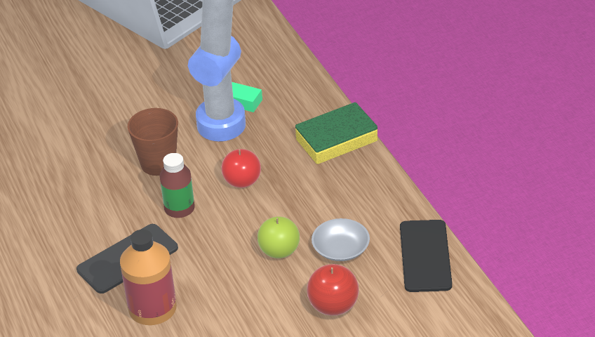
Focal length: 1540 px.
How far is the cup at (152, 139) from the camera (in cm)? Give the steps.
Actual span ≈ 10.5 cm
Endpoints: (152, 108), (152, 175)
Apparent span = 175 − 108 = 67 px
Distance from the camera = focal length × actual span / apparent span = 1540 × 10.5 / 67 = 241.3 cm
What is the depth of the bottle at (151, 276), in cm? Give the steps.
Actual span ≈ 6.9 cm
Endpoints: (123, 281), (172, 273)
Apparent span = √((172 − 123)² + (281 − 273)²) = 50 px
Distance from the camera = focal length × actual span / apparent span = 1540 × 6.9 / 50 = 212.5 cm
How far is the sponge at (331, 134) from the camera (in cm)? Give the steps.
Actual span ≈ 11.8 cm
Endpoints: (302, 146), (370, 119)
Apparent span = √((370 − 302)² + (146 − 119)²) = 73 px
Distance from the camera = focal length × actual span / apparent span = 1540 × 11.8 / 73 = 248.9 cm
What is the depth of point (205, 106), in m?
2.452
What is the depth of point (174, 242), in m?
2.292
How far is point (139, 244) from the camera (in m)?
2.102
